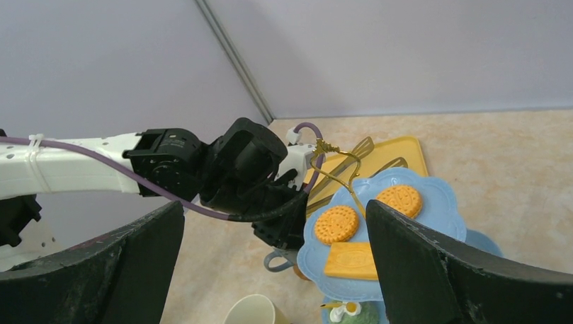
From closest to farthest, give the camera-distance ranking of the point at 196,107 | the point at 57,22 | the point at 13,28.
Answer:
the point at 13,28
the point at 57,22
the point at 196,107

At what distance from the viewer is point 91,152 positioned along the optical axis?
33.0 cm

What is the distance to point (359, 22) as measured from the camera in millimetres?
716

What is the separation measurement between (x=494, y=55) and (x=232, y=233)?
672 millimetres

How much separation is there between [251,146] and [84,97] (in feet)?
2.069

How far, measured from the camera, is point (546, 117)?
1.867ft

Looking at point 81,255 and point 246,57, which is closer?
point 81,255

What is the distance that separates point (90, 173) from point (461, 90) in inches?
28.52

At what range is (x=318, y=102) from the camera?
964 millimetres

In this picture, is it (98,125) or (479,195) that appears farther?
(98,125)

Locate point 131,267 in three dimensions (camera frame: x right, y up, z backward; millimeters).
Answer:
(-47, -32, -91)

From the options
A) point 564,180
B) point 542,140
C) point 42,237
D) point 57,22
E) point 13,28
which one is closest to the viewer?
point 42,237

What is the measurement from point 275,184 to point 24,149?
294mm

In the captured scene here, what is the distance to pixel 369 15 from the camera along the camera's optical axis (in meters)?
0.694

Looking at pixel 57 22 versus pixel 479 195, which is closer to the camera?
pixel 479 195

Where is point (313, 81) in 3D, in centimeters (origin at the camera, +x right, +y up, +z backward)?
(8.0, 24.0, -91.9)

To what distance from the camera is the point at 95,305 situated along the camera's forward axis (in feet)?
0.240

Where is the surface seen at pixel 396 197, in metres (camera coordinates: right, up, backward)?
(0.108, -0.034, -0.300)

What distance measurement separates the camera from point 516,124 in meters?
0.588

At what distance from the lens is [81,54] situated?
28.92 inches

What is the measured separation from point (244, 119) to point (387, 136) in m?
0.489

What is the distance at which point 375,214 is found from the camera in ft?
0.447

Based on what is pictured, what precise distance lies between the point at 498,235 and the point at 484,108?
0.351 meters
